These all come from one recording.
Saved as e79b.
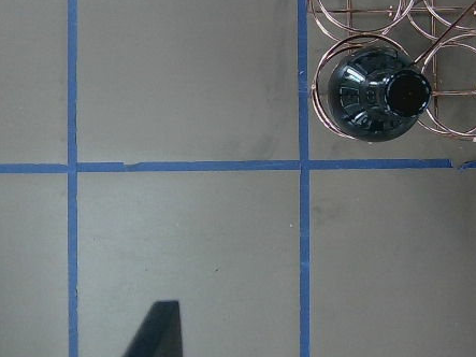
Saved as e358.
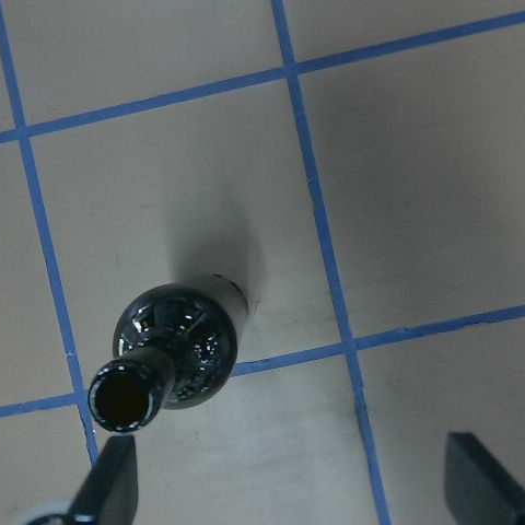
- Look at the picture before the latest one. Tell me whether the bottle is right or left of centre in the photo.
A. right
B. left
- A
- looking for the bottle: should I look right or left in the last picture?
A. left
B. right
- A
